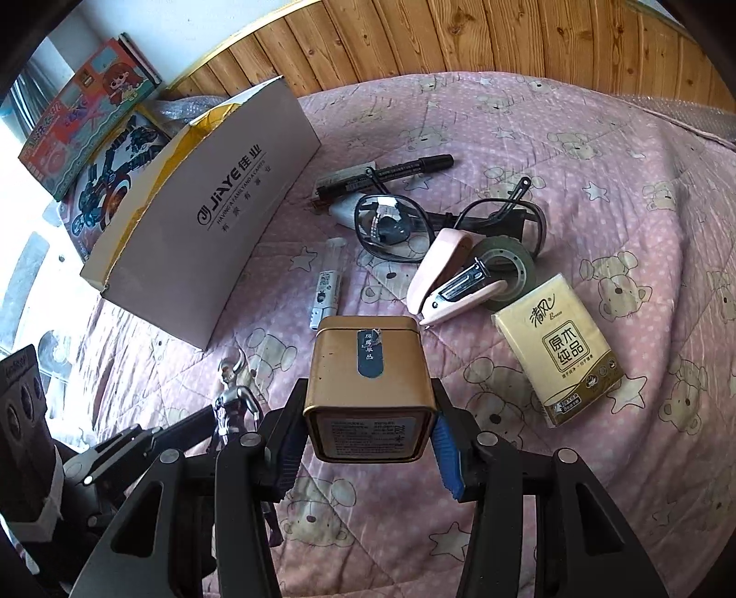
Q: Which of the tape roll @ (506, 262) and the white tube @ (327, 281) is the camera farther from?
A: The white tube
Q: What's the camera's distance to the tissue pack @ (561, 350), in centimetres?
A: ~12.6 centimetres
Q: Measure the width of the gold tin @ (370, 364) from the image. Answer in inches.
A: ~1.7 inches
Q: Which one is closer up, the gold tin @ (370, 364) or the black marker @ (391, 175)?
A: The gold tin
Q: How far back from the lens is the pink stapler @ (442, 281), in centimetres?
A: ~16.3 centimetres
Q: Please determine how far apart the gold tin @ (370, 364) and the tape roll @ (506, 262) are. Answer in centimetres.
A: ~11.2 centimetres
